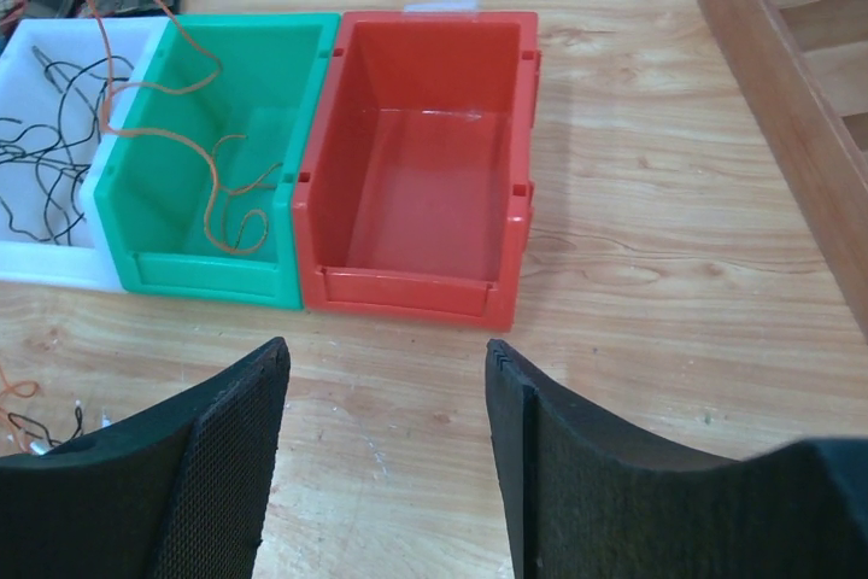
Question: distance from fingertips to the wooden tray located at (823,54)? Report lengths in cm. Return JSON.
Answer: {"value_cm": 38.8}

Question: how much to nudge the hand left or right for the red bin located at (415,187)
Report lengths in cm. Return JSON. Use signs: + is left.
Answer: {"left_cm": -1.0}

Question: How much do the fingers need to go left or right to get in line with the white bin located at (66,259)? Report lengths in cm. Return JSON. Positive means left.
Answer: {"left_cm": 21.2}

Question: Approach-axis distance from fingertips to the red bin located at (415,187), please. Report lengths in cm. Return JSON.
Answer: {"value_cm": 20.0}

